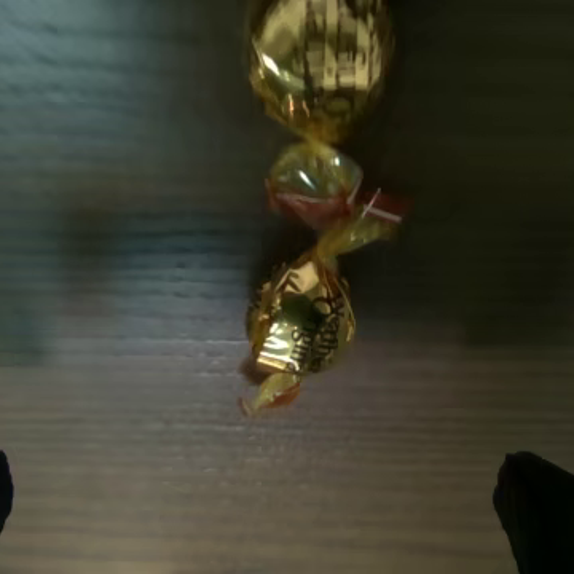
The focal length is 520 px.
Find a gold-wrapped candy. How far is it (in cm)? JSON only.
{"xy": [302, 313], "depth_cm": 10.1}
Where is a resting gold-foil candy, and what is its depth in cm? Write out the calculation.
Position in the image: (319, 39)
Edges: (251, 71), (385, 71)
Size in pixels = 385 − 251 = 134 px
Actual size ≈ 2.1 cm
Depth = focal length × actual size / size in pixels = 520 × 2.1 / 134 = 8.1 cm
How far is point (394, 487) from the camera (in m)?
0.15
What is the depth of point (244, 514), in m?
0.15
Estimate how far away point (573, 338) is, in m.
0.12
